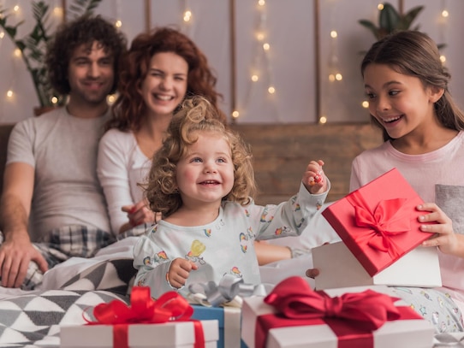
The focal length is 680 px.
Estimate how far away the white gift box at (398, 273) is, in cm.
137.3
